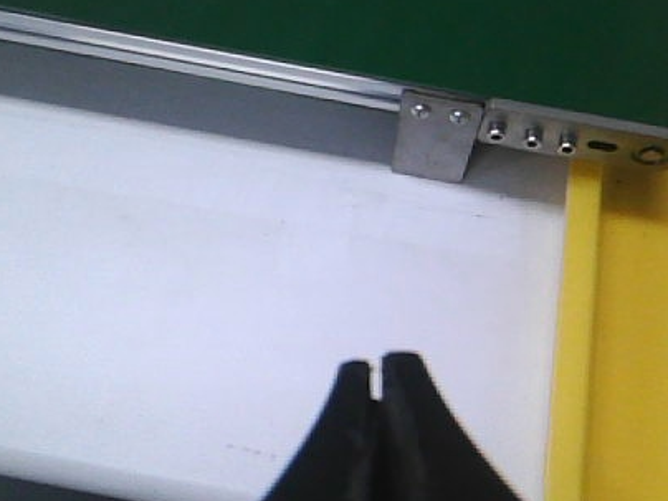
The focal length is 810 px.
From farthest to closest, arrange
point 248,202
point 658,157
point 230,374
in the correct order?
point 248,202, point 230,374, point 658,157

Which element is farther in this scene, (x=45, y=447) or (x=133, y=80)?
(x=133, y=80)

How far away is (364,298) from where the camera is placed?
0.355 meters

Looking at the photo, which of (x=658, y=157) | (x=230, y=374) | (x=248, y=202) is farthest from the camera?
(x=248, y=202)

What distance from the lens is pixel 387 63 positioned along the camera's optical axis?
317 millimetres

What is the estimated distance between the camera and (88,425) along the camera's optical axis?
0.337 m

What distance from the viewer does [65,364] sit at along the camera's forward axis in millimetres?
346

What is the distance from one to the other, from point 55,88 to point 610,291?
27.4cm

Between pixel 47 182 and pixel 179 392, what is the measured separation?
116 mm

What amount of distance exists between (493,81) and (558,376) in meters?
0.117

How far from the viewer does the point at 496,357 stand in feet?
1.131

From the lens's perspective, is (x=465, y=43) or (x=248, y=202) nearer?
(x=465, y=43)

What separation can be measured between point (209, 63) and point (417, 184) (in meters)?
0.112

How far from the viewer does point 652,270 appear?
35.8 cm

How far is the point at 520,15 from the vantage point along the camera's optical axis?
1.068 feet

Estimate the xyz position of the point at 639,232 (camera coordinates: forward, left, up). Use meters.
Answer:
(0.364, -0.138, 0.008)

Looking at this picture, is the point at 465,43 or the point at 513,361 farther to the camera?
the point at 513,361

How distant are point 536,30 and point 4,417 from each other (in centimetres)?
26.4

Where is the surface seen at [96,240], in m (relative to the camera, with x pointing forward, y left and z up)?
(0.366, 0.104, 0.005)

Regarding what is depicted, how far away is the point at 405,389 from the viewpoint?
102 millimetres

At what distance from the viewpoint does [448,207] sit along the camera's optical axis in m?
0.371

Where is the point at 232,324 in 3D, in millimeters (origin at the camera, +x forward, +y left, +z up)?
(352, 43, -31)

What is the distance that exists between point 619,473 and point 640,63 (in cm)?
16.3
